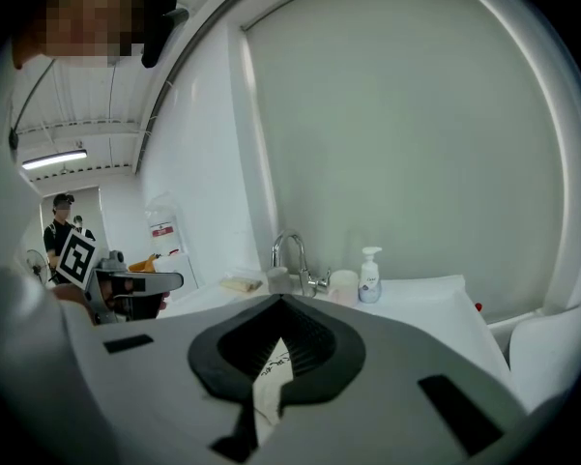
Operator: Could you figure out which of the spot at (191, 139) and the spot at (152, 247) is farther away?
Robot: The spot at (152, 247)
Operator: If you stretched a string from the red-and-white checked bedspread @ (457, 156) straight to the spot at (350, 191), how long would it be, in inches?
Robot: I can't see the red-and-white checked bedspread here.
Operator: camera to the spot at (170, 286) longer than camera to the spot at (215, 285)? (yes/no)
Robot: No
